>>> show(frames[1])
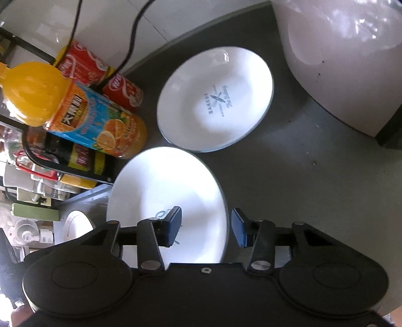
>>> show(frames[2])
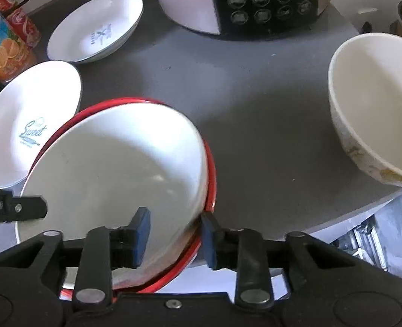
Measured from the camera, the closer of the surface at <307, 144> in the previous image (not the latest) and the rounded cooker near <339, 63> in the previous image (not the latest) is the rounded cooker near <339, 63> in the previous image (not the latest).
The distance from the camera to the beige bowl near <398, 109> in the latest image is 9.4in.
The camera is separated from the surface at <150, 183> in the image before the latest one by 10.5in.
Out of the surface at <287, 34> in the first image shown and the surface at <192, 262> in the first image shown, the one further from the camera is the surface at <192, 262> in the first image shown.
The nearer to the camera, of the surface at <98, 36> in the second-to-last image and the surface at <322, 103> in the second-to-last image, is the surface at <322, 103> in the second-to-last image.
